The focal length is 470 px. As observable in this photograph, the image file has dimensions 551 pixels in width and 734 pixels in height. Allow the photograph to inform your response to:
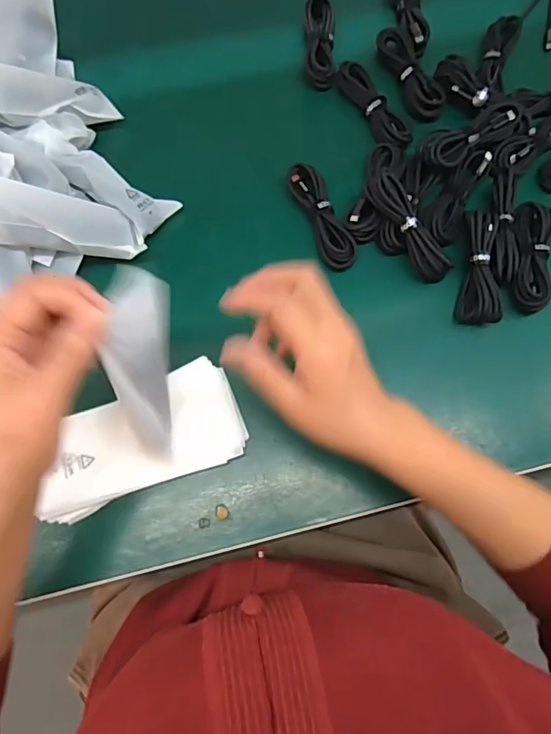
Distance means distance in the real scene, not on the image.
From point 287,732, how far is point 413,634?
2.93 inches

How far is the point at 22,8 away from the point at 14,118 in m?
0.119

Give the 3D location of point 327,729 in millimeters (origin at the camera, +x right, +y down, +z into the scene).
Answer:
(23, 158, 205)

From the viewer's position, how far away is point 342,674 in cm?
22.4

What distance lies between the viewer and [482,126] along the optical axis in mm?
450

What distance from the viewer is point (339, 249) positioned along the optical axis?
1.433 ft

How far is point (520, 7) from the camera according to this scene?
52.7 centimetres

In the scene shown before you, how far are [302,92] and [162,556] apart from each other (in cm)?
48.1

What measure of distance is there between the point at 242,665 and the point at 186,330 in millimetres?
325

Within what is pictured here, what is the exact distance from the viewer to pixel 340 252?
437 millimetres

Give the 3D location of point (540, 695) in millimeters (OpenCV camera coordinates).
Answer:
(122, 151, 216)

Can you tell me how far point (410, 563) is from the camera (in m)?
0.445

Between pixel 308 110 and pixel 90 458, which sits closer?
pixel 90 458

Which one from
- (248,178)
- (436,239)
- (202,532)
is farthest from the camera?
(248,178)

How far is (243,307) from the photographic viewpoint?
0.987 ft

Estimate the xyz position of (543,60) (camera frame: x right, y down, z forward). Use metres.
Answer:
(0.293, -0.336, 0.511)

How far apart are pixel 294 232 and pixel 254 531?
28.9 cm

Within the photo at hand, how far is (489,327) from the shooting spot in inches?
17.07

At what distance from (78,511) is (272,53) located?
1.712 feet

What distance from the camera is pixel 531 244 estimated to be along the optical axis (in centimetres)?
43.6

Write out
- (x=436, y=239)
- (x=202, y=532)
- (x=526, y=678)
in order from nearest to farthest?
1. (x=526, y=678)
2. (x=202, y=532)
3. (x=436, y=239)

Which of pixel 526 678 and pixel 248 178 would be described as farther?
pixel 248 178

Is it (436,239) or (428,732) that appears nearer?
(428,732)
